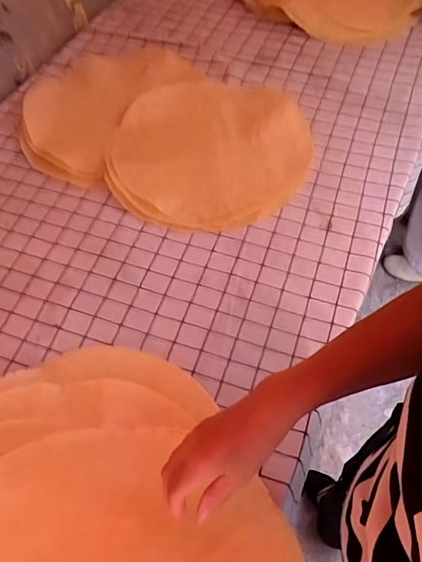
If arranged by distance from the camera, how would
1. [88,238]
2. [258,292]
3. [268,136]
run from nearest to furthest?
[258,292] < [88,238] < [268,136]

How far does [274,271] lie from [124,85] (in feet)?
1.710

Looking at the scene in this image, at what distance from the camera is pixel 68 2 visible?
118.1cm

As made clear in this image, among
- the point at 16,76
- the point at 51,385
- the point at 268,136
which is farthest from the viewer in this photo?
the point at 16,76

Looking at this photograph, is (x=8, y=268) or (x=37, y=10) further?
(x=37, y=10)

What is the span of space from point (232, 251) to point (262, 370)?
8.27 inches

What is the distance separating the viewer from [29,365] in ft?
2.021

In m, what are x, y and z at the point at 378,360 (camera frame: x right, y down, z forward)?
(0.146, 0.070, 0.362)

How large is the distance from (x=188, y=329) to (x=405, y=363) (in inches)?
12.92

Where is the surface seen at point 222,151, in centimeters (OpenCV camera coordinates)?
(2.5, -22.1, 82.8)

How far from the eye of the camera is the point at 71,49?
41.81 inches

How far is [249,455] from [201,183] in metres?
0.548

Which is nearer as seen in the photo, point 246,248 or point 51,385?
point 51,385

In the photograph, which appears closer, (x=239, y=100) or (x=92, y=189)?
(x=92, y=189)

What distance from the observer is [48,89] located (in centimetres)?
97.0

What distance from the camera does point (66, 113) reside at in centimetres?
91.3

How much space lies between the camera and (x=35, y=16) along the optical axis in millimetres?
1087

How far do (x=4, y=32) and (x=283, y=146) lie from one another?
0.640m

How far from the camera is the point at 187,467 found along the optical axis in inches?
13.59

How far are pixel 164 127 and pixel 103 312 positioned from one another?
39.8 cm

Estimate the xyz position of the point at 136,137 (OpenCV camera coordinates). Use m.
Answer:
(-0.131, -0.251, 0.872)

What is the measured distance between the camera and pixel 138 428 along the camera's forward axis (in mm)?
518

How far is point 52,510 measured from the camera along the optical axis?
423 mm
